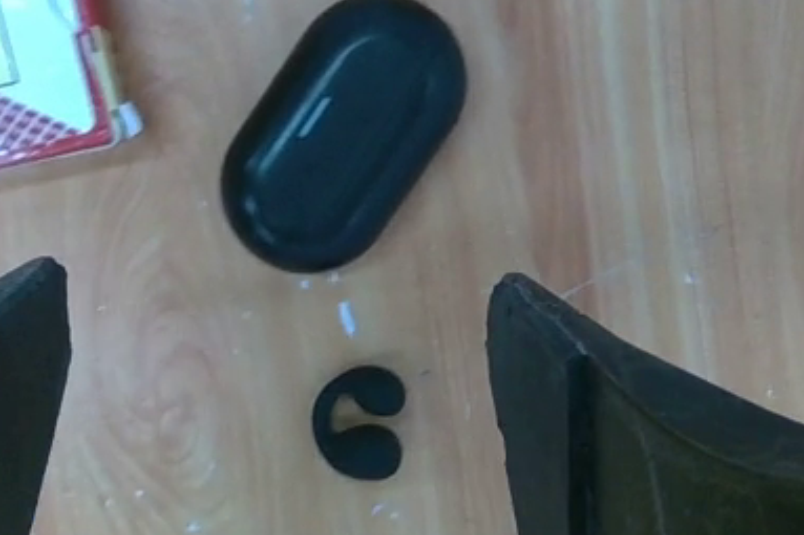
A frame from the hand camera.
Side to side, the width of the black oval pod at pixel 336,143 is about 3.8 cm.
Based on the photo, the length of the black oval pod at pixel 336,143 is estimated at 6.5 cm.
